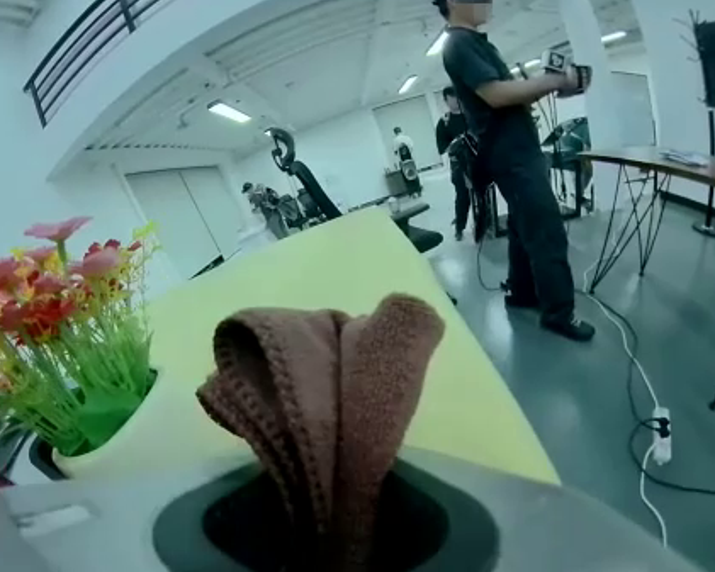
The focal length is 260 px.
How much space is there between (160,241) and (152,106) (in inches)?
80.34

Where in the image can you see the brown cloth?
[328,382]

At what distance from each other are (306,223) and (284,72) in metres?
3.837

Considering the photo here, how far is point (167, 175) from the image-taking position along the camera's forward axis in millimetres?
3846

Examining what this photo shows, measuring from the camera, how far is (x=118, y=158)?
262.9 cm

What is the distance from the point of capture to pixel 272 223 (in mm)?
5137

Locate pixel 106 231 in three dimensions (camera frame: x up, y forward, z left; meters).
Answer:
(0.760, 2.343, 3.095)

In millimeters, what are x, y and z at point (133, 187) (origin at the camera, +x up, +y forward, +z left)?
(1603, 3007, 3371)

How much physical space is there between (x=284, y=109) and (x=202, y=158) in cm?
208.5

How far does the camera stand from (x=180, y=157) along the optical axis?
4.092 m

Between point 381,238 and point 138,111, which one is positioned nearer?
point 381,238

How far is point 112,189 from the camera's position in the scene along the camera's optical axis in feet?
8.297

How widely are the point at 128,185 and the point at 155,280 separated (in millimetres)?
1495

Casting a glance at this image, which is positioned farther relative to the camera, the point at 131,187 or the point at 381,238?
the point at 131,187

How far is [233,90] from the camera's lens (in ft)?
9.704

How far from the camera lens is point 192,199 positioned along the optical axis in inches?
177.00

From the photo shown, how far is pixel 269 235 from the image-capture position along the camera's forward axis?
5.141m
